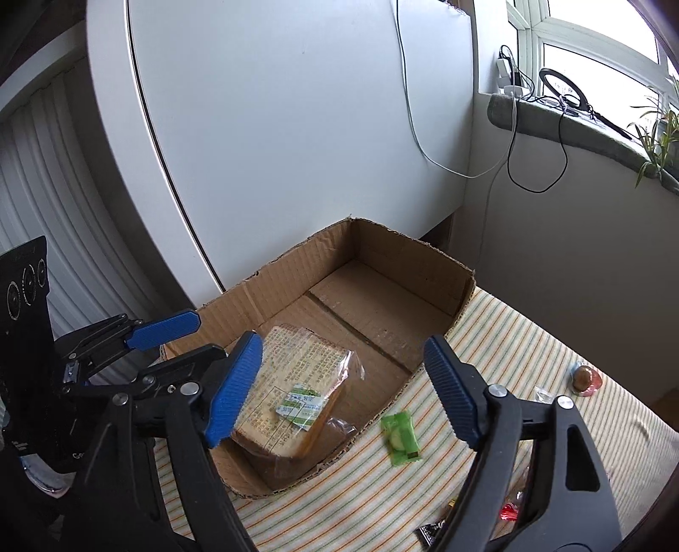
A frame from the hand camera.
Q1. Out of the brown cardboard box located at x=407, y=246 and the flat green packet located at x=401, y=437, which is closer in?
A1. The flat green packet.

Q2. Quick one: depth of pixel x=334, y=394?
A2. Depth: 7.0 inches.

Q3. Distance of pixel x=524, y=245 from the lens?
A3. Close to 21.1 inches.

Q4. depth from camera for pixel x=349, y=431
A4. 7.2 inches.

